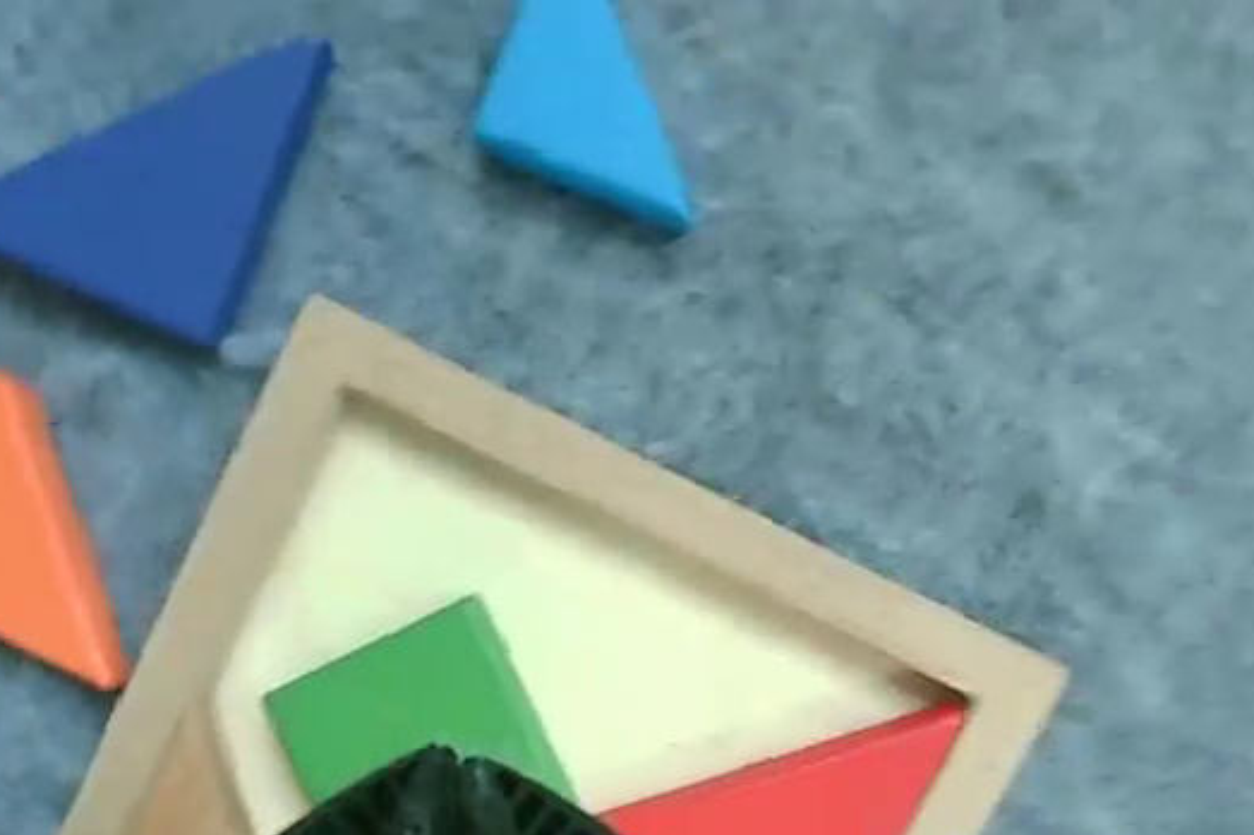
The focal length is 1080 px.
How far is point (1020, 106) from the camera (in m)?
0.153
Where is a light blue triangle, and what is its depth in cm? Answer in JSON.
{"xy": [576, 106], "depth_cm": 14.9}
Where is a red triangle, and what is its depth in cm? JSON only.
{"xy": [806, 829], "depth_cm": 15.4}
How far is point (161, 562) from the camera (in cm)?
16.7
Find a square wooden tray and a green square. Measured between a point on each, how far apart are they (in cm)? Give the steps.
Square wooden tray: pixel (646, 490), depth ≈ 15.4 cm
Green square: pixel (396, 685), depth ≈ 15.6 cm
Difference across the image ≈ 4.5 cm
Depth difference = 15.6 - 15.4 = 0.2 cm
Distance = sqrt(difference across the image^2 + depth difference^2) = sqrt(4.5^2 + 0.2^2) = 4.5 cm
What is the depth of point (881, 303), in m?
0.156
